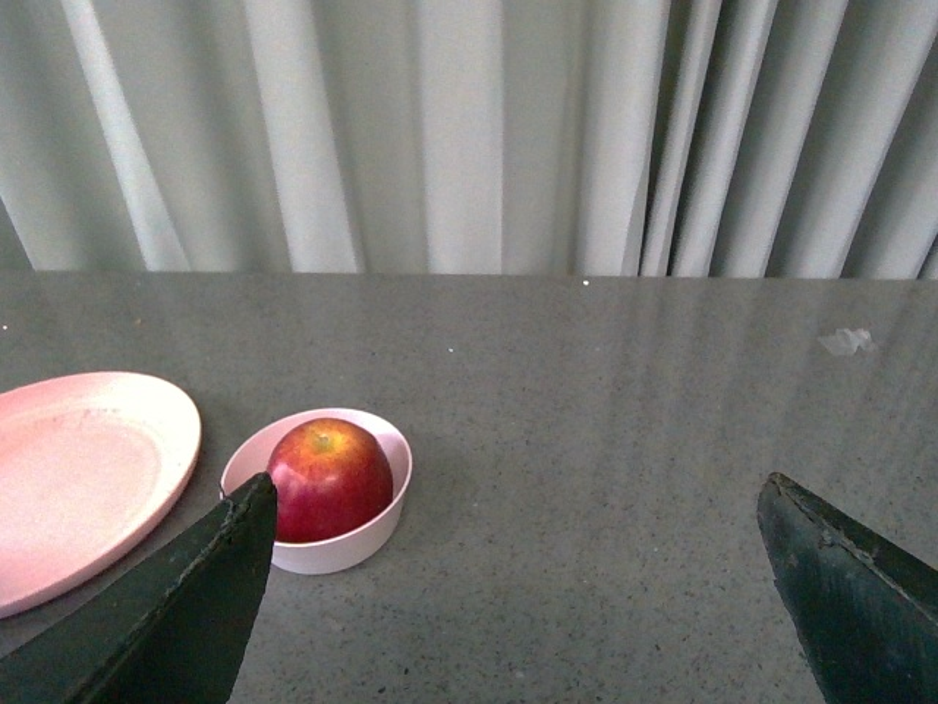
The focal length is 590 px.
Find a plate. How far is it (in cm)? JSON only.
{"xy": [81, 475], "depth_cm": 42.3}
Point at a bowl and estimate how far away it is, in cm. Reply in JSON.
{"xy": [384, 514], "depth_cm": 34.9}
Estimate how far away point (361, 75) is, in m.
0.611
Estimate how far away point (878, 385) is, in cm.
52.6
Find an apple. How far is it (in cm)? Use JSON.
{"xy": [330, 478], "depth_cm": 33.5}
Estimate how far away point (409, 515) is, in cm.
39.6
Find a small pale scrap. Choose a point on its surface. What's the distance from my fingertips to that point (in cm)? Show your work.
Where the fingertips would meet: pixel (515, 490), depth ≈ 10.0 cm
Small pale scrap: pixel (846, 342), depth ≈ 58.8 cm
Forward = object depth - fingertip depth = 58.8 - 10.0 = 48.8 cm
Right of the fingertips ≈ 37.5 cm
Down from the fingertips ≈ -3.9 cm
Total distance = sqrt(forward^2 + right^2 + down^2) = sqrt(48.8^2 + 37.5^2 + (-3.9)^2) = 61.7 cm
